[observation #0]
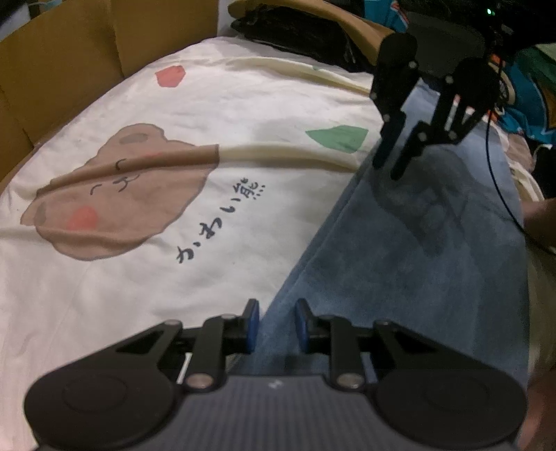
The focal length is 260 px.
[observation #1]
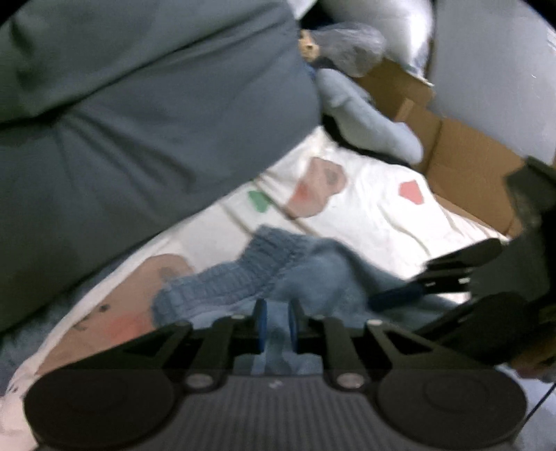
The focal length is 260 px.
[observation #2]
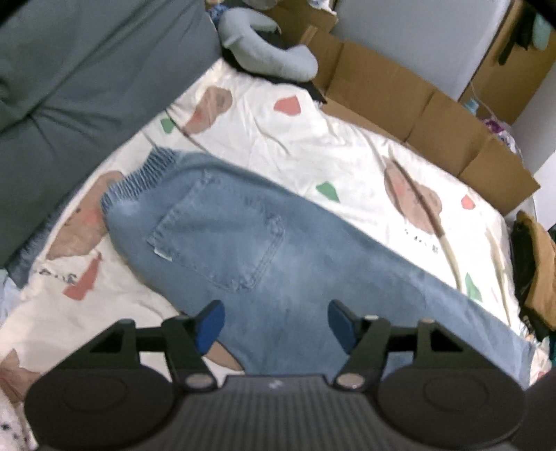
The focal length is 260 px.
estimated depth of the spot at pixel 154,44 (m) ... 0.325
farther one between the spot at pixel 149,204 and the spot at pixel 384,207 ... spot at pixel 384,207
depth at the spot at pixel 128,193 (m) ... 0.313
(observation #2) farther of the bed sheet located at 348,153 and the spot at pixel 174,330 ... bed sheet located at 348,153
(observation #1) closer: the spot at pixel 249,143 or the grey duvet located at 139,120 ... grey duvet located at 139,120
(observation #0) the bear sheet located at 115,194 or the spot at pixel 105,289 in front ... spot at pixel 105,289
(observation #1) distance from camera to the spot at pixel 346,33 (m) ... 0.413
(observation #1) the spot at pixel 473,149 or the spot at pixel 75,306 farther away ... spot at pixel 473,149
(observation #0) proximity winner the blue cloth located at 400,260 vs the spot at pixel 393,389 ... spot at pixel 393,389
